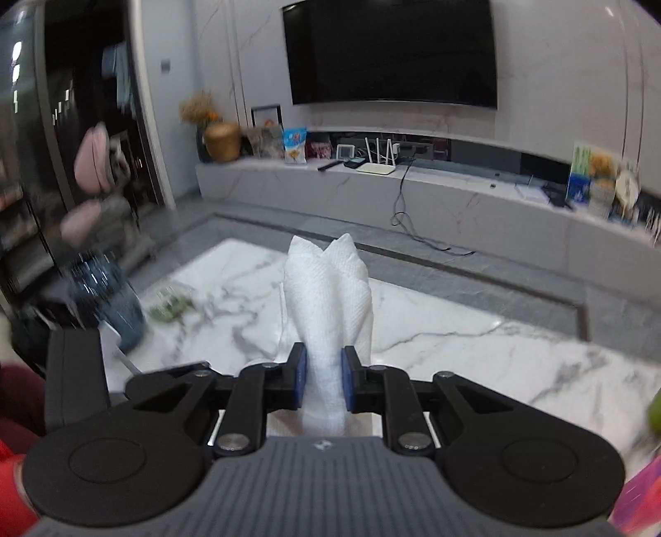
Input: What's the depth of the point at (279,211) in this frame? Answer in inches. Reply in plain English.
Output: In this image, the depth of the point at (279,211) is roughly 79.4 in.
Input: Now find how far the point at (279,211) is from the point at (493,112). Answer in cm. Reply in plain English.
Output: The distance from the point at (493,112) to the point at (279,211) is 144.1 cm.
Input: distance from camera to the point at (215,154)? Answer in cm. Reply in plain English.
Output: The point at (215,154) sits 215.5 cm from the camera.
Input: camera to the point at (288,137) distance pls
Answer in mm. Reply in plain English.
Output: The z-distance from the camera to the point at (288,137) is 1804 mm.
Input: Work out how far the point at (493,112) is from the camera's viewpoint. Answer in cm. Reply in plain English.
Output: The depth of the point at (493,112) is 118.6 cm.
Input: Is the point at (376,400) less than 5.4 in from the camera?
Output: yep
